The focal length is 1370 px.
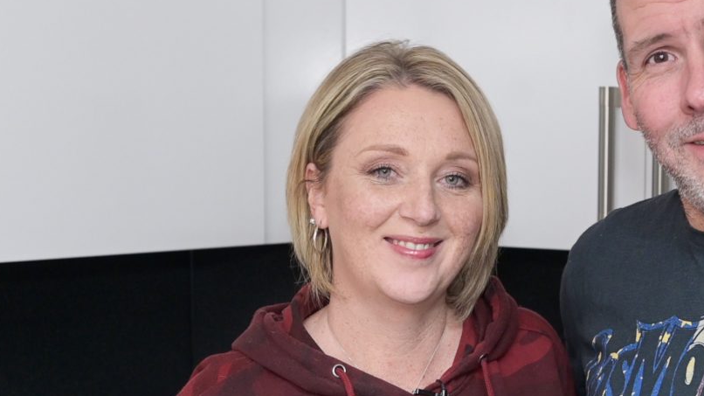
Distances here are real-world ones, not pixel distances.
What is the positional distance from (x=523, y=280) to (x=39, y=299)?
2.55 ft

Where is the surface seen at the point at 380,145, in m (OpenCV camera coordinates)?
(0.03, -0.05, 1.39)

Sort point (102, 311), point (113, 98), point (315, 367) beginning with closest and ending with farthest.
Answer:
point (315, 367)
point (113, 98)
point (102, 311)

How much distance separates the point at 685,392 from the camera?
4.22 feet

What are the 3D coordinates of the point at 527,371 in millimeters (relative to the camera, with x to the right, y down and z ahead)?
(188, 186, 1458)

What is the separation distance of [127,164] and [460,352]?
25.7 inches

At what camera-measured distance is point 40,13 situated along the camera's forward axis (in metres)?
1.77

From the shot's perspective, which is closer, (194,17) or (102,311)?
(194,17)

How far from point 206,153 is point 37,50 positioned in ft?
1.03

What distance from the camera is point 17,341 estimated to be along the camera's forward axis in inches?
86.4

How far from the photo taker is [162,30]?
1.92m

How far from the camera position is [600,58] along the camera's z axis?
187 cm

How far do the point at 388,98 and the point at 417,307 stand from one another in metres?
0.22

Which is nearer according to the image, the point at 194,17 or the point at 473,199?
the point at 473,199

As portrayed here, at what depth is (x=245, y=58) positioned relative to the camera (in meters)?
2.04

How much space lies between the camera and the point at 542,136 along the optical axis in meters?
1.93

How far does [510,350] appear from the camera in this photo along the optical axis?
1.46 m

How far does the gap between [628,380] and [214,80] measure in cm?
87

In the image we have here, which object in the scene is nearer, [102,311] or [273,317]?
[273,317]

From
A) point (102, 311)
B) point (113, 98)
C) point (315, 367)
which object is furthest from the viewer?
point (102, 311)

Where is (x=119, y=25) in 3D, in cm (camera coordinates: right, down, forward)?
(-30, -22, 186)

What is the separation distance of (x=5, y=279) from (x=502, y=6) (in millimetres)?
870

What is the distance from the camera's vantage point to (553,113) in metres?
1.92
